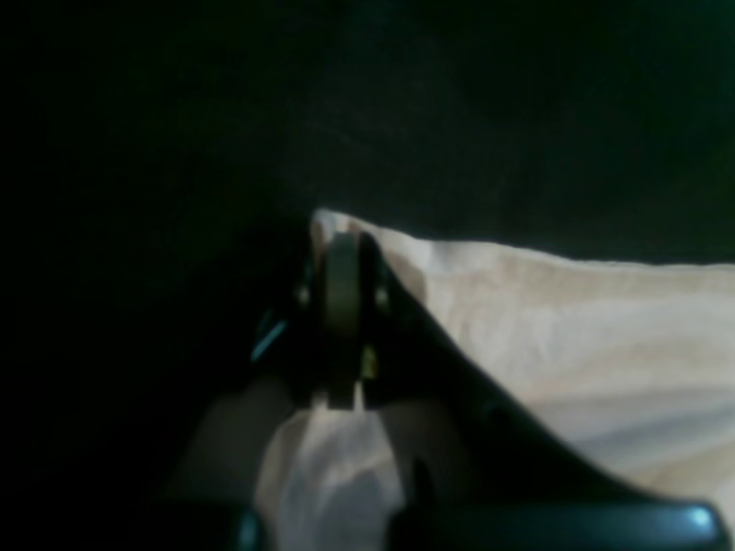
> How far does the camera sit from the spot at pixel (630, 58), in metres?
0.165 m from the camera.
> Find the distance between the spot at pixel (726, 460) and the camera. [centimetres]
The spot at pixel (726, 460) sits about 19.2 cm away.
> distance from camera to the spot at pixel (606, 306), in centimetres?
16.7 cm.
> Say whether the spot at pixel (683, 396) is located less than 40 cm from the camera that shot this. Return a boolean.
True
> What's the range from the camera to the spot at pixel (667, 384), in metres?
Roughly 0.179 m.
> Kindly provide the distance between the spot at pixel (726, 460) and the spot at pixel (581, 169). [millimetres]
About 147 mm, straight-line.
